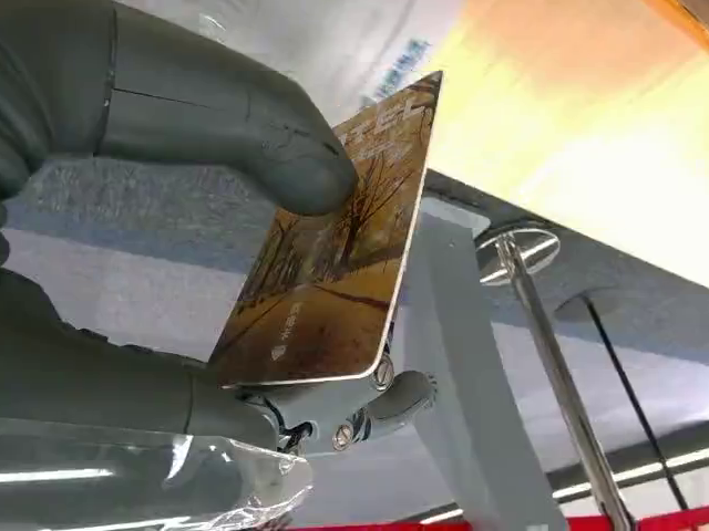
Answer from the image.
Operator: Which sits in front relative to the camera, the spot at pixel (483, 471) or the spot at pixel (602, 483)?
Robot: the spot at pixel (483, 471)
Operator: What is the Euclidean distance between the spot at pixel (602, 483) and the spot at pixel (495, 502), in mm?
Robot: 464 mm
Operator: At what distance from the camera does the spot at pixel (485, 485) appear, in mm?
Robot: 1011 mm
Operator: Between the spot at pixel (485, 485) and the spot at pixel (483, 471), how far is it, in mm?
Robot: 28 mm
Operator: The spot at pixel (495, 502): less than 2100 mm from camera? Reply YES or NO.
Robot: YES
